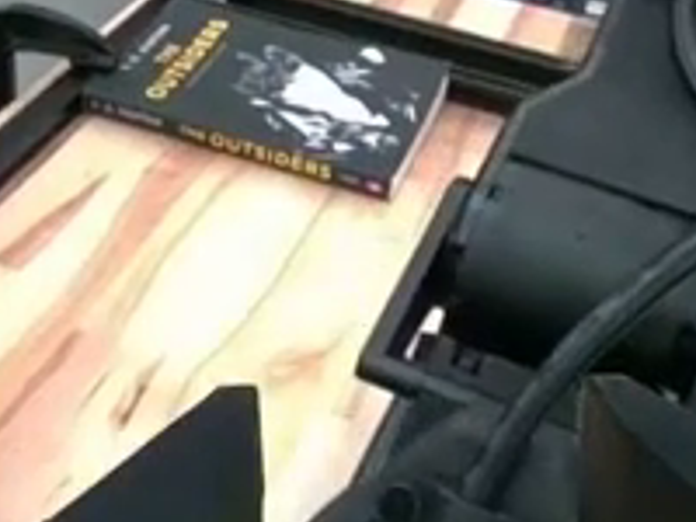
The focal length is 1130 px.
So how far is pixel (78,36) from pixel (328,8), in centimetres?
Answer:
21 cm
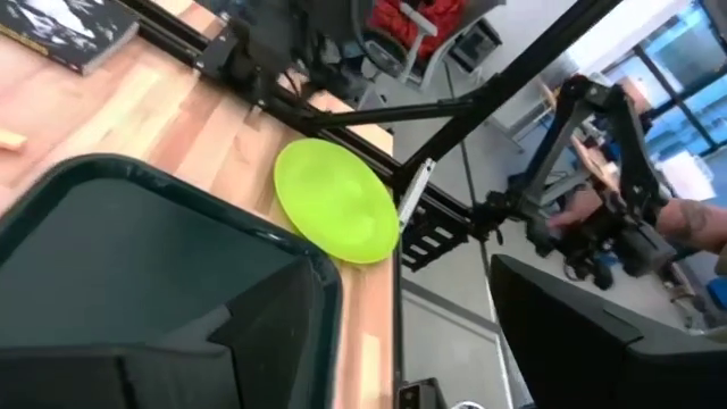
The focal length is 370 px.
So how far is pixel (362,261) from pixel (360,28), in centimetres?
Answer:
34 cm
